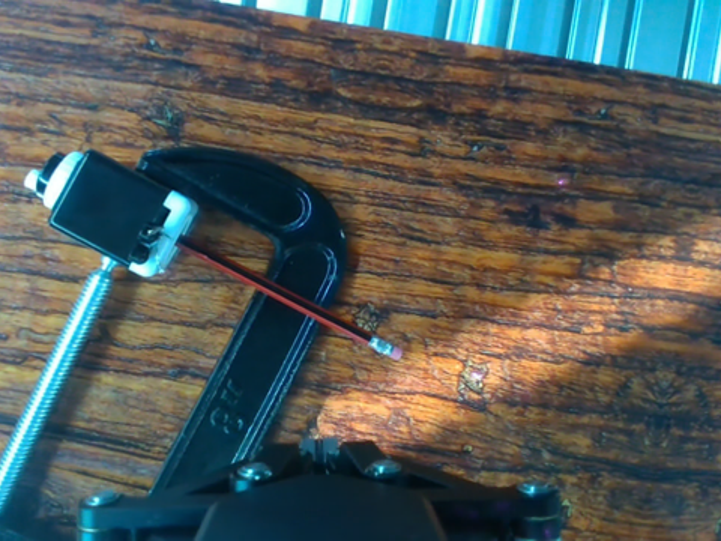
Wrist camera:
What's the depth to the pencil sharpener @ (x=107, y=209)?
32.6 cm

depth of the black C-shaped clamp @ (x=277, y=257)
40.6 cm

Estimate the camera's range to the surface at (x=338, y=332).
42.3 cm

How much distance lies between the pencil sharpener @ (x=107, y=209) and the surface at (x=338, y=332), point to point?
16.2 cm

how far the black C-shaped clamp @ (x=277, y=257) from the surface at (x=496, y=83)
17.6 cm

